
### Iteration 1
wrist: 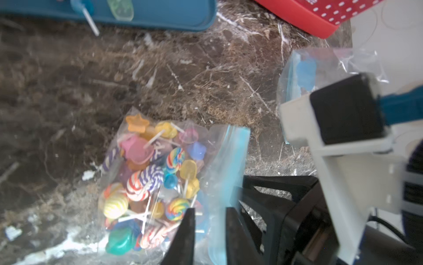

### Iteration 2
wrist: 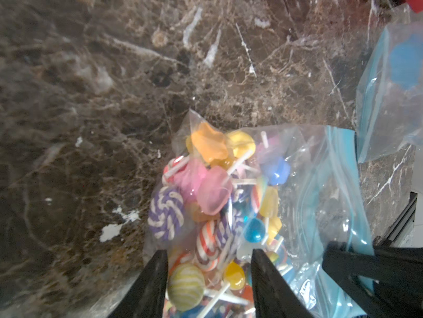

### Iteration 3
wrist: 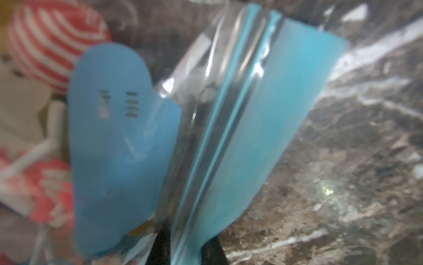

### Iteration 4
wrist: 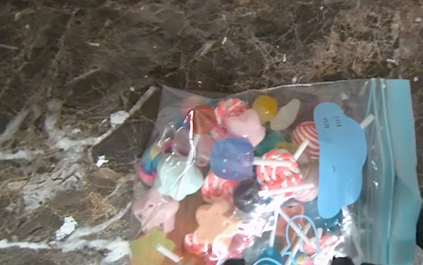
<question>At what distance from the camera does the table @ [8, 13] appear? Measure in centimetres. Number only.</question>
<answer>19.3</answer>
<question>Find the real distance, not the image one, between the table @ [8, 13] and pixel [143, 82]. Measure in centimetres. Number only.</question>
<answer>7.1</answer>
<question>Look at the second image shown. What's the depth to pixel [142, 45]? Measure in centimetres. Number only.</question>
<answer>8.8</answer>
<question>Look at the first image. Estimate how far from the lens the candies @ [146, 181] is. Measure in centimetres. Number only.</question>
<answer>14.6</answer>
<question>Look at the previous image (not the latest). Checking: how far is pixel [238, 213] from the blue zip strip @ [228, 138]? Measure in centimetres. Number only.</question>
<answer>3.5</answer>
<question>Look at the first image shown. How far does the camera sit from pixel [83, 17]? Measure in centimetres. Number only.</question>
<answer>13.2</answer>
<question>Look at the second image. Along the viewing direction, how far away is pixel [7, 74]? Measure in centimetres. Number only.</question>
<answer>6.5</answer>
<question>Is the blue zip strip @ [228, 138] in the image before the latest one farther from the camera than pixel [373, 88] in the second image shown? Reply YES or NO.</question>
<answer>NO</answer>
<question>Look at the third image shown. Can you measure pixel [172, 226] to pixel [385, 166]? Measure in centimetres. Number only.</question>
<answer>8.2</answer>
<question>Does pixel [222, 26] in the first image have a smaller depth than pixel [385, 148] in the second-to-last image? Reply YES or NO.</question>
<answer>NO</answer>
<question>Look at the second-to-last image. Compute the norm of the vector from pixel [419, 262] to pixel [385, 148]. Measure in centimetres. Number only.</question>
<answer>7.0</answer>
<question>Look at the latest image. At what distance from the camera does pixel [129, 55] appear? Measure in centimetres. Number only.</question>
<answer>19.7</answer>
